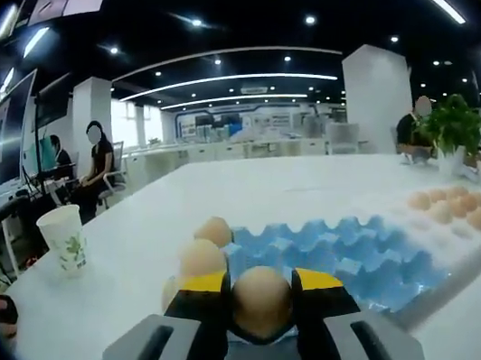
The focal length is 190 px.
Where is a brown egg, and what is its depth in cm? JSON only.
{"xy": [261, 292], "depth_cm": 9.1}
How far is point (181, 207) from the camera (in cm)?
39.0
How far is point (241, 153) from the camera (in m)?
2.674
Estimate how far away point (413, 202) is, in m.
0.221
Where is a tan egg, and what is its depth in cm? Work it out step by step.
Position in the image: (215, 229)
Edge pixels: (201, 225), (231, 236)
Apparent span = sqrt((231 - 201)^2 + (236 - 225)^2) = 32 px
Physical span ≈ 3.3 cm
Depth = focal length * physical span / apparent span = 190 * 3.3 / 32 = 19.6 cm
